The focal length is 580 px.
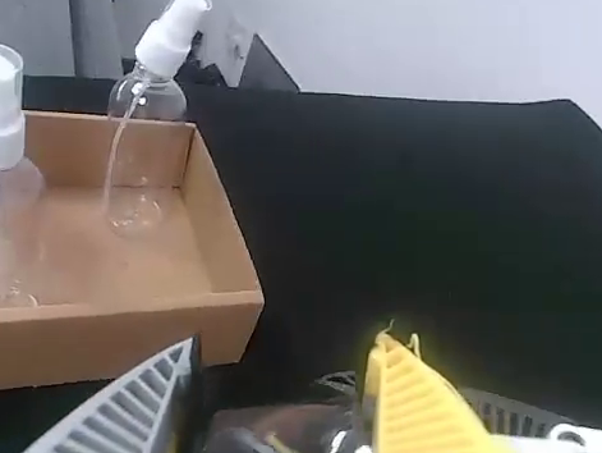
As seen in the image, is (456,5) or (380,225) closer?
(380,225)

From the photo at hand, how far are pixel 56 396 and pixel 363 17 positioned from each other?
922mm

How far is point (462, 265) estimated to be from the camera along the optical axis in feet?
1.467

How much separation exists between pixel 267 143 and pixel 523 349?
10.02 inches

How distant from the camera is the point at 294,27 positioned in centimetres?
120.9

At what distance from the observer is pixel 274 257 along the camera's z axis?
0.392 meters

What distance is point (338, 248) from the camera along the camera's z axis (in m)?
0.419

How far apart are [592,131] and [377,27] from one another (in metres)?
0.434

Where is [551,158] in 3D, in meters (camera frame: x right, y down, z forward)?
(0.262, -0.071, 0.636)

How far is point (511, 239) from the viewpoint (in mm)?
495

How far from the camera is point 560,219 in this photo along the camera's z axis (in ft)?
1.788

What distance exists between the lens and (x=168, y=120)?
35.8 centimetres

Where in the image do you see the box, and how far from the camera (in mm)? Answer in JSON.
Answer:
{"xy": [70, 342], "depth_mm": 265}

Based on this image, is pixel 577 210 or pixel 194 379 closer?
pixel 194 379

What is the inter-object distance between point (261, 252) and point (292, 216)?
0.050 meters

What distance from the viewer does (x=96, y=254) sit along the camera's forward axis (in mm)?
350

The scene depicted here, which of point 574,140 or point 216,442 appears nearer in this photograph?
point 216,442

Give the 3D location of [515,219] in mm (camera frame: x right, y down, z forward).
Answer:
(186, -6, 523)
